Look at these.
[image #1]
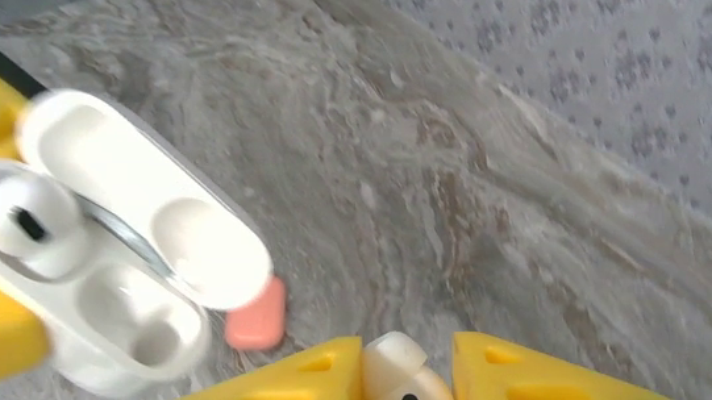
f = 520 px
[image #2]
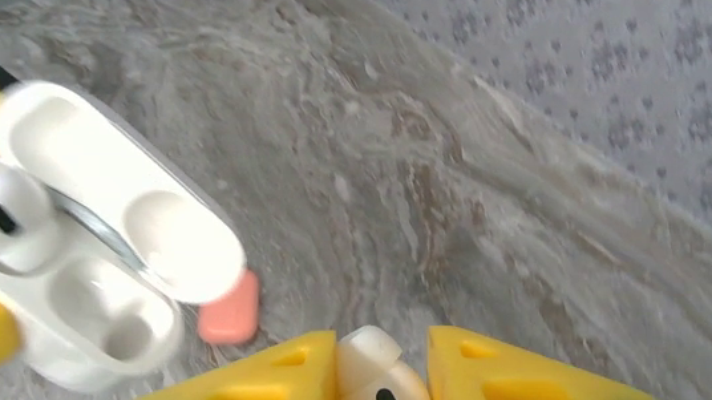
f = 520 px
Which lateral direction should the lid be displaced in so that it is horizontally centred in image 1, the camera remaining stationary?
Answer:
right
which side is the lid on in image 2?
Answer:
left
